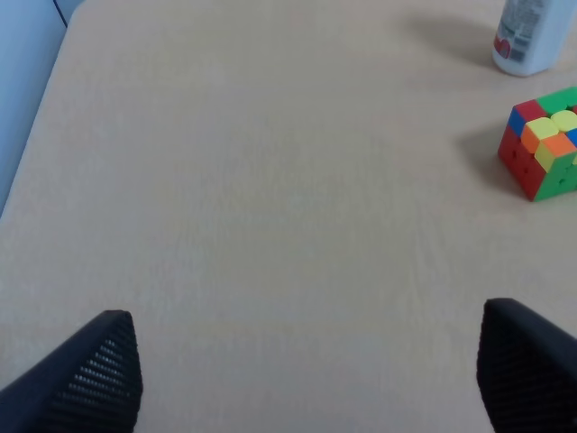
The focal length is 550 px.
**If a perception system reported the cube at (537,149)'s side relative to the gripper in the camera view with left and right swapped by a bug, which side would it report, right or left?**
left

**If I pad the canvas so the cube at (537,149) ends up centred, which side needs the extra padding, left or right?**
right

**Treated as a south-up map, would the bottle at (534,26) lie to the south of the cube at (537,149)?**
yes

